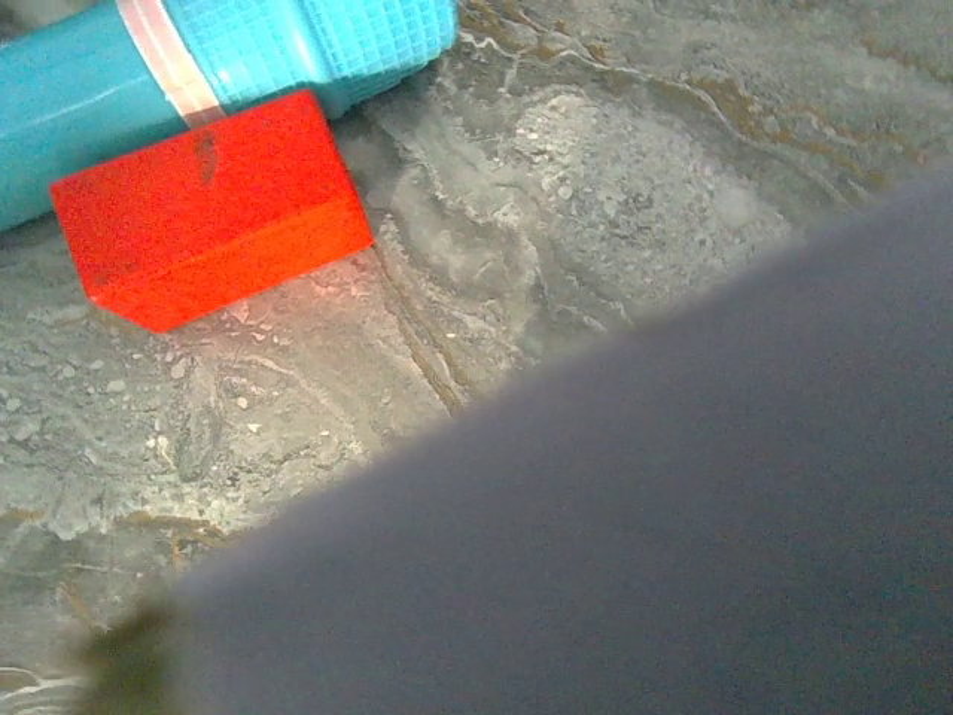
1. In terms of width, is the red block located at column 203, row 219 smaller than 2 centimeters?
no
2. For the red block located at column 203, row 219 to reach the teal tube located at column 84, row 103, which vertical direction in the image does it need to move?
up
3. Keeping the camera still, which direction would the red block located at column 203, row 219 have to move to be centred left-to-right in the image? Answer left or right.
right
